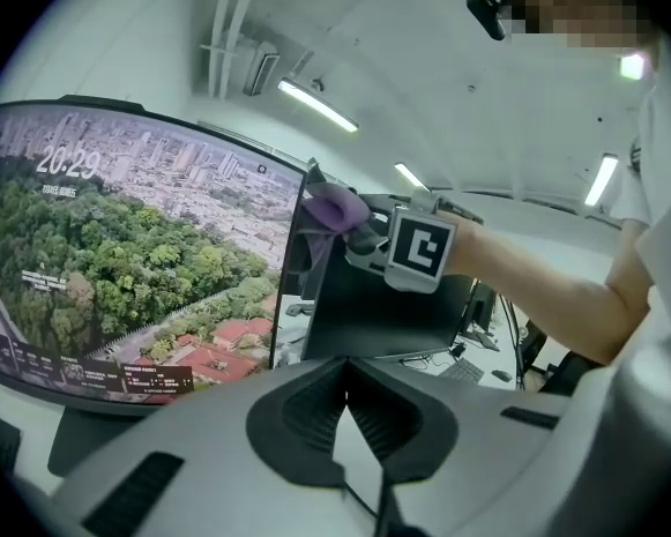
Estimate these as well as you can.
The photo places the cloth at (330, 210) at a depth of 22 centimeters.
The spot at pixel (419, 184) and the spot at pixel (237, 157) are 387 centimeters apart.
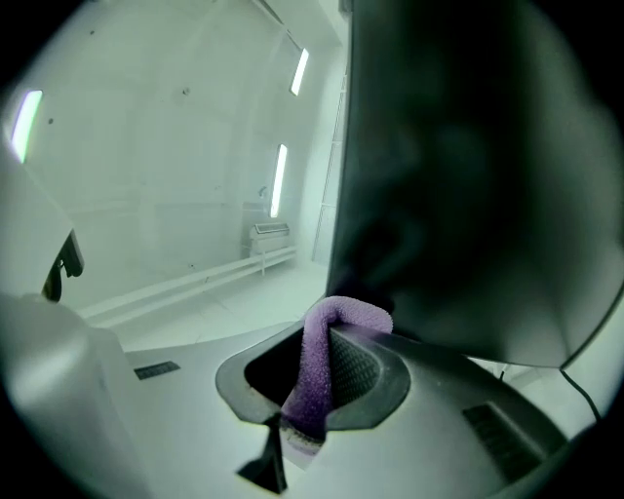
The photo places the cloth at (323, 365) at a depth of 8 centimeters.
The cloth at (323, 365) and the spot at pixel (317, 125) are 348 centimeters apart.
